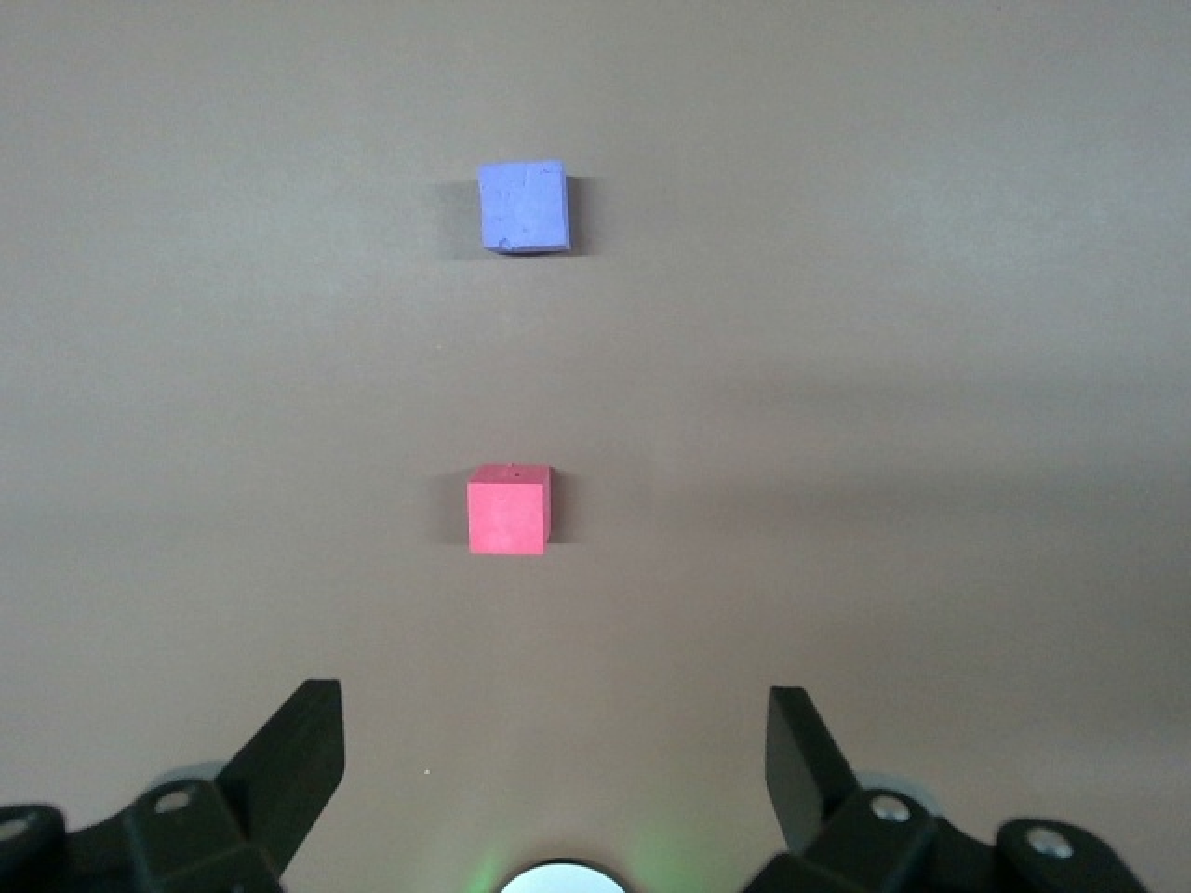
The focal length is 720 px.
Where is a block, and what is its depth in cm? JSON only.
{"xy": [523, 194], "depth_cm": 52.0}
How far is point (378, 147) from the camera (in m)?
0.571
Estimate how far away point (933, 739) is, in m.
0.671
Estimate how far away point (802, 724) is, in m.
0.131
